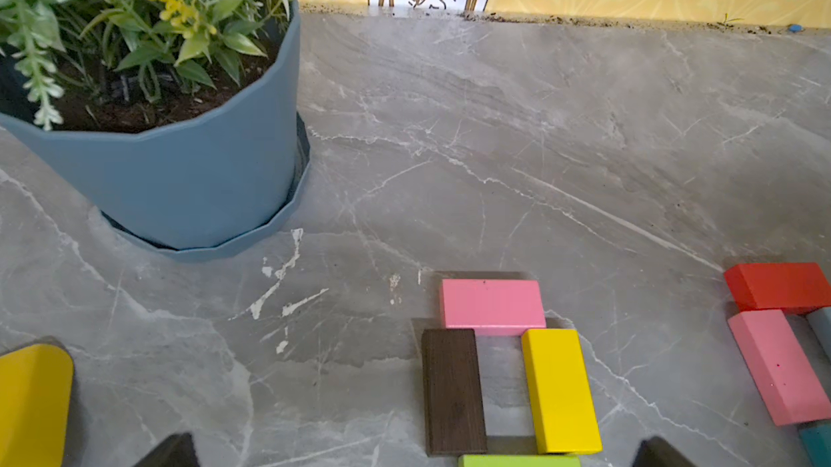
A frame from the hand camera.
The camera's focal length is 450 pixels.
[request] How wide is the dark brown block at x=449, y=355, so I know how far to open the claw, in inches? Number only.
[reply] 1.2
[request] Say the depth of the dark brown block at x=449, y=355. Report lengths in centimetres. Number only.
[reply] 24.6
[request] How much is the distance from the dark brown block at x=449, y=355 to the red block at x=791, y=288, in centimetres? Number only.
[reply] 23.4
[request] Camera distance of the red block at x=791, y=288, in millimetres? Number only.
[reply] 292
